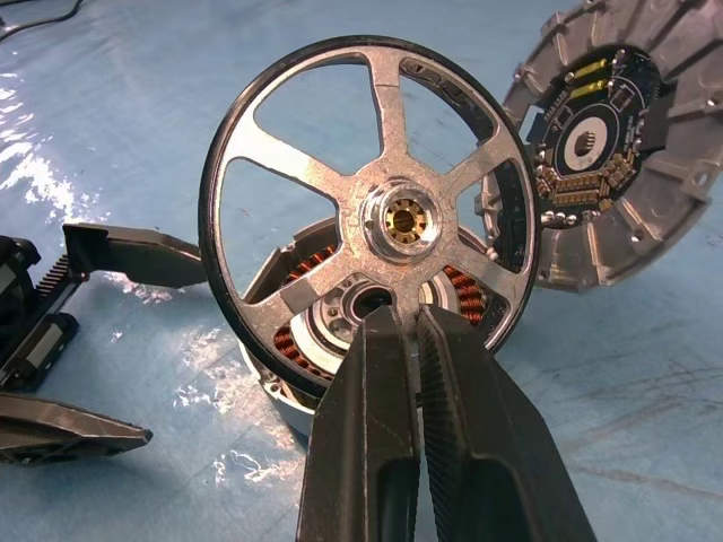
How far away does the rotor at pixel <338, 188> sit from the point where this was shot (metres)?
Roughly 0.098 m from the viewpoint.
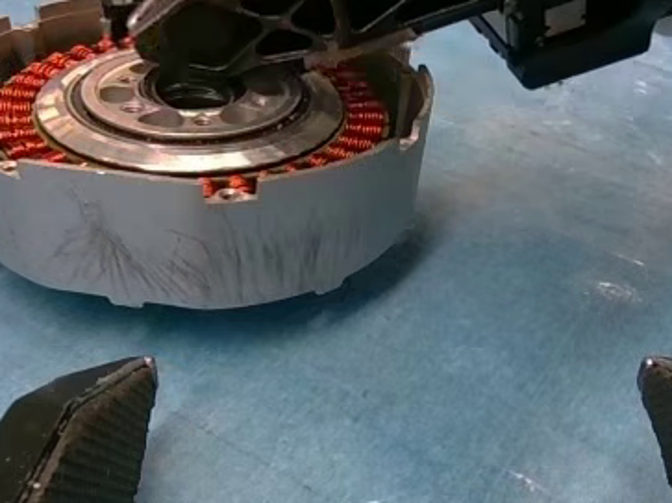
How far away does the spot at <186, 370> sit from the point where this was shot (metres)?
Roughly 0.125 m from the viewpoint.
